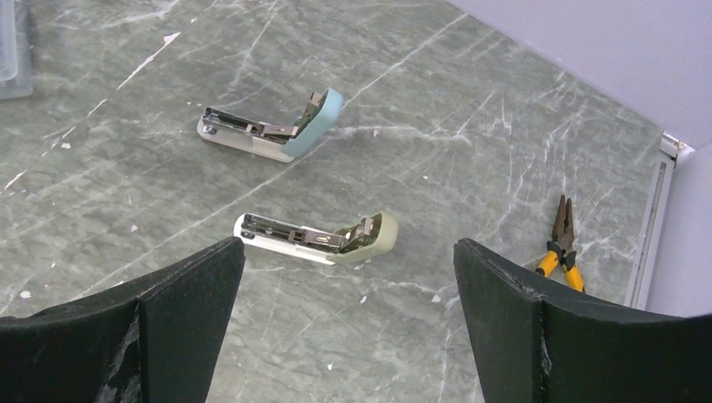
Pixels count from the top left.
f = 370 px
Input: Does the blue stapler lie left or right of the jaws?
Output: Left
Input: distance from camera to the blue stapler (cm)?
Output: 36.6 cm
